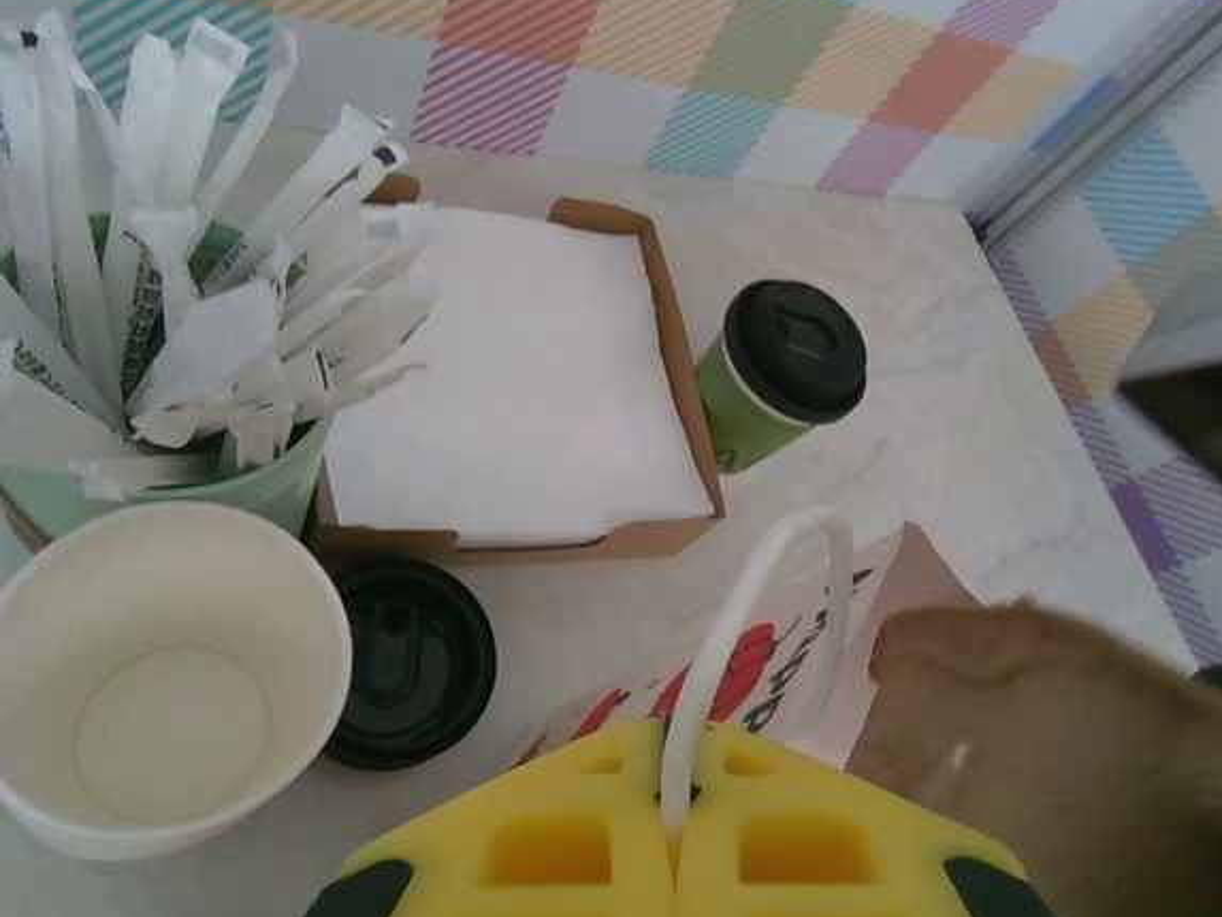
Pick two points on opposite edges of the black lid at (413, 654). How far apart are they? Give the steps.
Actual size ≈ 8.8 cm
Edges: (407, 767), (419, 562)
Size in the image = √((419 − 407)² + (767 − 562)²) = 205 px
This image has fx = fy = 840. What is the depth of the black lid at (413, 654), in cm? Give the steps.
Distance from the camera = focal length × actual size ÷ size in the image = 840 × 8.8 ÷ 205 = 36.1 cm
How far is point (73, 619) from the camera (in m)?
0.245
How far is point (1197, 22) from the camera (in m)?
0.683
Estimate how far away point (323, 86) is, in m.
0.487
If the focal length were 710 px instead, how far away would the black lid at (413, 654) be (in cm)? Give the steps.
Distance from the camera = focal length × actual size ÷ size in the image = 710 × 8.8 ÷ 205 = 30.5 cm
